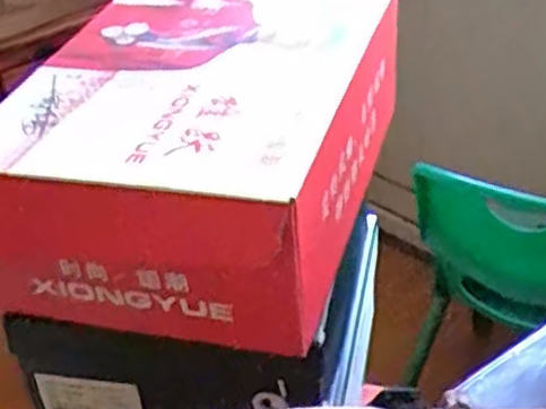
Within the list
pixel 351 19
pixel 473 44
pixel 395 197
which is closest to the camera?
pixel 351 19

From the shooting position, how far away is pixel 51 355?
0.57 m

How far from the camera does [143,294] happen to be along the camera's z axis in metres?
0.51

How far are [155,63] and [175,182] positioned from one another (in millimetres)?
159

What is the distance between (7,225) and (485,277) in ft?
2.60

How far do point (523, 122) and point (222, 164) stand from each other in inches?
45.56

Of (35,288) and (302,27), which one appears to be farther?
(302,27)

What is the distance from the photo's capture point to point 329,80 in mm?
531

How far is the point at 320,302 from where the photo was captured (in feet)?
1.69

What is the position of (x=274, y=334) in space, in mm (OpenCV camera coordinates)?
(1, 79, 493)

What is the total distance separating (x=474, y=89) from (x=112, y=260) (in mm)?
1135

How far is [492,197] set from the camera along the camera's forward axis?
1037 mm

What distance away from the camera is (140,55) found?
0.60 meters

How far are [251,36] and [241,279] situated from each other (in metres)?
0.22

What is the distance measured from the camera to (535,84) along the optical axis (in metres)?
1.47

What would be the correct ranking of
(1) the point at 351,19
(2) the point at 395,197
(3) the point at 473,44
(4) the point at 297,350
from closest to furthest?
(4) the point at 297,350 < (1) the point at 351,19 < (3) the point at 473,44 < (2) the point at 395,197

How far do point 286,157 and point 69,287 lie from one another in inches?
6.75

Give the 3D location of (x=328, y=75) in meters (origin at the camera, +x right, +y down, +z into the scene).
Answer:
(0.035, -0.083, 0.535)

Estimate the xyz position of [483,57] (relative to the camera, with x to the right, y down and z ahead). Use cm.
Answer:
(36.3, -25.4, 146.5)

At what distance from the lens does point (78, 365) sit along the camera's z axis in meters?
0.58

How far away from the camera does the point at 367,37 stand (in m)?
0.59

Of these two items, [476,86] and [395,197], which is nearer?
[476,86]
